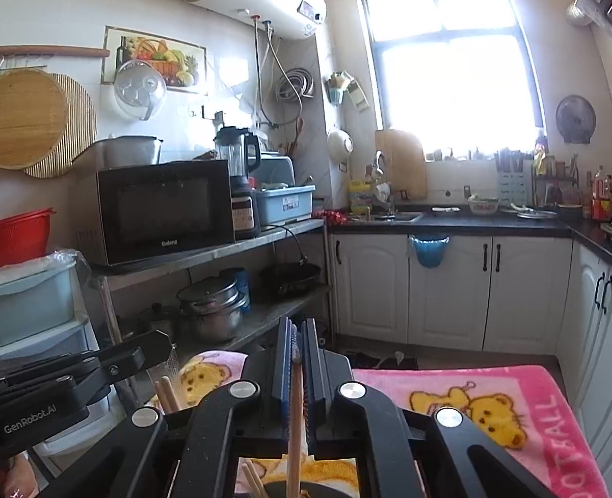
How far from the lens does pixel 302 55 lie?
1.752 m

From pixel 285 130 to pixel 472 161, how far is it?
1.189 meters

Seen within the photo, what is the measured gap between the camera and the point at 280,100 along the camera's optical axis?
1.800 m

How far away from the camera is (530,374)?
1.577 ft

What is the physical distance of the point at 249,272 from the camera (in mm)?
1671

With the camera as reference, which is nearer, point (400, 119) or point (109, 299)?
point (109, 299)

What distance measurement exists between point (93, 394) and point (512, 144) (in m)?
2.152

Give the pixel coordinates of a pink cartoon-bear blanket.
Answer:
(553, 431)

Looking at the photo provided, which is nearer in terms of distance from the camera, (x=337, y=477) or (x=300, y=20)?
(x=337, y=477)

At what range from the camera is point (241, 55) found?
1.554 metres

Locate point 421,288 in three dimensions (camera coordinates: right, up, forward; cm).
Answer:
(56.6, -19.0, 145.8)

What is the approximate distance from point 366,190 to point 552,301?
1285 millimetres

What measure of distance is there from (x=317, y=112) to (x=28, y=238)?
5.556 ft

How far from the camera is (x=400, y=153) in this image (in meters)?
1.881

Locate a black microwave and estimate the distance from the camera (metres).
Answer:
(166, 211), 0.803 metres

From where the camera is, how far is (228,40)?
1.456 m

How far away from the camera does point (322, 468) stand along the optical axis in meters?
0.371

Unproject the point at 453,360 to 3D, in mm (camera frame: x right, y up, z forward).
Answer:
(773, -576, 1427)

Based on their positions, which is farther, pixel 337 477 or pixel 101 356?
pixel 337 477
